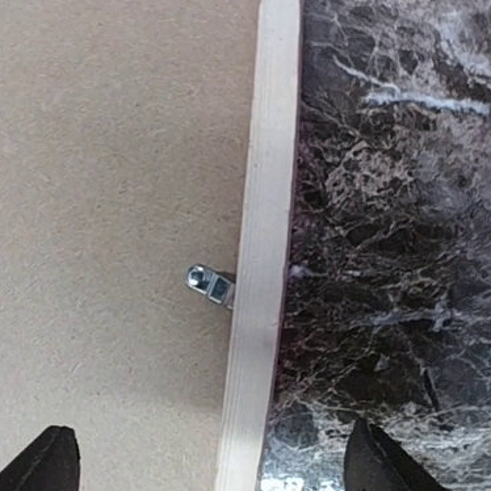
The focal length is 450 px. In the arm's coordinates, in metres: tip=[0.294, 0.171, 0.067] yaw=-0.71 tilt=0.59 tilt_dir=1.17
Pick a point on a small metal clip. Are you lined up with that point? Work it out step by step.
Small metal clip: pixel (217, 286)
Spot straight below the gripper: (237, 403)
Error right in the picture ≈ -0.007 m
Error up in the picture ≈ 0.037 m
Picture right, in the arm's axes = (cos(yaw), sin(yaw)) = (cos(-0.71), sin(-0.71)) = (0.758, -0.652)
Picture up, in the arm's axes = (-sin(yaw), cos(yaw)) = (0.652, 0.758)
Move = error right × picture right + error up × picture up = -0.007 × (0.758, -0.652) + 0.037 × (0.652, 0.758) = (0.019, 0.033) m
Goal = tip + move = (0.294, 0.171) + (0.019, 0.033) = (0.313, 0.204) m
Distance to move = √(0.019² + 0.033²) = 0.038 m
Lined up (within 0.02 m)? 0.038 ≥ 0.02, so no
